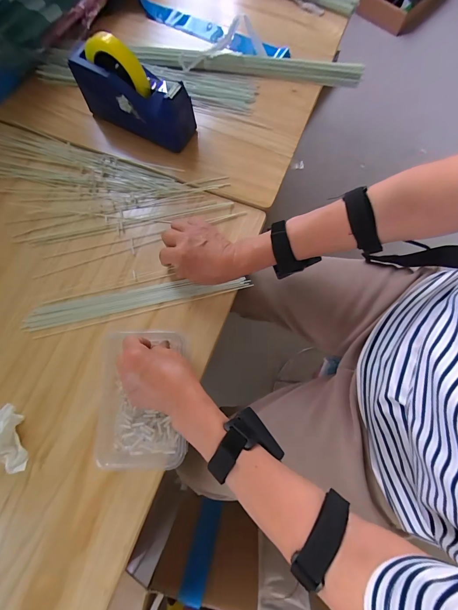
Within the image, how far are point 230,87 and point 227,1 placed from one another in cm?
25.2

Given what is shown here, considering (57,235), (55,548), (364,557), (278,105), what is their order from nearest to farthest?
(364,557), (55,548), (57,235), (278,105)

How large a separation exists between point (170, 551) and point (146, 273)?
538 millimetres

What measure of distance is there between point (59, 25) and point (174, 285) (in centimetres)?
57.4

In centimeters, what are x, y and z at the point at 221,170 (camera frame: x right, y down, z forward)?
(-1.4, -24.4, 52.9)

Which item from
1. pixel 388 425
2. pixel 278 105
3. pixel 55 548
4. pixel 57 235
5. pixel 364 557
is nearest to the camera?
pixel 364 557

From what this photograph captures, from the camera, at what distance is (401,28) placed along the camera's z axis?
3.880ft

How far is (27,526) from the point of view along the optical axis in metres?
0.400

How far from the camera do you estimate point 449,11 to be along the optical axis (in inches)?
49.98

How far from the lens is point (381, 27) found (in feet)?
3.733

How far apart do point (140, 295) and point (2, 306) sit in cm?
22.5

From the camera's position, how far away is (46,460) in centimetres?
41.7

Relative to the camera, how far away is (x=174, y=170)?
1.713 ft

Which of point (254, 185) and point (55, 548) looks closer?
point (55, 548)

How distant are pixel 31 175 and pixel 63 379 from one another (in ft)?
1.259

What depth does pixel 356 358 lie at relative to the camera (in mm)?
433

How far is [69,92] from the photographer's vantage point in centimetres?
57.9

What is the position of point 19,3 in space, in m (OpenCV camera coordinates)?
(-0.383, -0.552, 0.534)

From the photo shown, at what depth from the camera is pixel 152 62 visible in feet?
1.915

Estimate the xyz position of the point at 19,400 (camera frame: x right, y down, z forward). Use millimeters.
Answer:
(-312, 143, 437)

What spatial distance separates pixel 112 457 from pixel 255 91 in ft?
2.242

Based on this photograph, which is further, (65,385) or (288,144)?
(288,144)

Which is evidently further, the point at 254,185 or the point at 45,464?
the point at 254,185
